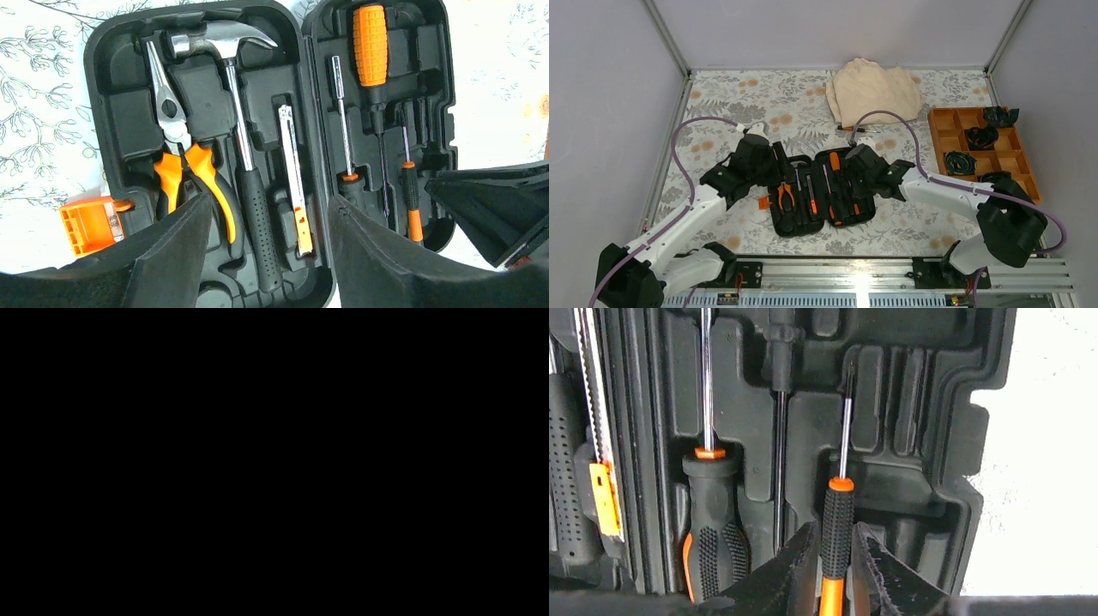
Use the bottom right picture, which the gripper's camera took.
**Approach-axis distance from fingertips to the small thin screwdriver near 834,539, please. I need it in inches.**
0.4 inches

